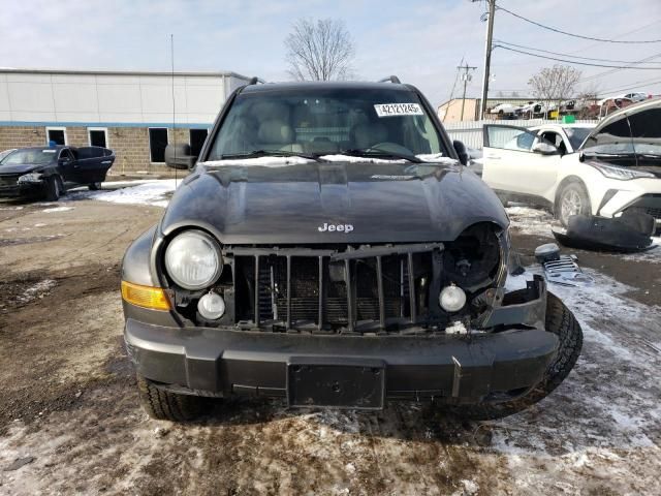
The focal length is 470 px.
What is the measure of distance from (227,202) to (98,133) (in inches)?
999

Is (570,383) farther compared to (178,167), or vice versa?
(178,167)

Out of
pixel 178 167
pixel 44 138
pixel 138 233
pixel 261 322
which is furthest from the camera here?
pixel 44 138

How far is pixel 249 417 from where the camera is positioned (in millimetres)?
2615

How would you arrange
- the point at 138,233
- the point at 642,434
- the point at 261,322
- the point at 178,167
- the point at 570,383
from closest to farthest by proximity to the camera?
the point at 261,322 < the point at 642,434 < the point at 570,383 < the point at 178,167 < the point at 138,233

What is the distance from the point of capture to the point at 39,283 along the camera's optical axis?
17.3ft

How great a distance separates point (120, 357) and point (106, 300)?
147cm

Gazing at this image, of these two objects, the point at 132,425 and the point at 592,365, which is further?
the point at 592,365

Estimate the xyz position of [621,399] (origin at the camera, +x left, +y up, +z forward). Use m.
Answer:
(-1.71, -0.89, 2.76)

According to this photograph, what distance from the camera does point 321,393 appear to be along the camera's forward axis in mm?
1910

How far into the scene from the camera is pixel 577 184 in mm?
7246

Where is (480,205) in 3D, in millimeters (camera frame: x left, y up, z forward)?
(-723, 206, 2264)

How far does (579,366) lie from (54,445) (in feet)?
10.5

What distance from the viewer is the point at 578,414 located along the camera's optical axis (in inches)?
103

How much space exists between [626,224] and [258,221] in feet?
19.8

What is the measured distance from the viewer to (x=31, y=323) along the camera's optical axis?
408cm

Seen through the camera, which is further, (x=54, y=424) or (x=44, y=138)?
(x=44, y=138)

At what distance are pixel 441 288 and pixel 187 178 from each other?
167 cm

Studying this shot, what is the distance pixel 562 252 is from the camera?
6.25 metres

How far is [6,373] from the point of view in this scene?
3166mm

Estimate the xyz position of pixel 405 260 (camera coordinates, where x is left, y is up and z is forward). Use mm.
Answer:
(-327, -56, 2053)

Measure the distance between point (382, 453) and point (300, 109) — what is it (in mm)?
2389

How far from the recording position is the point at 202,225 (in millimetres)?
2047
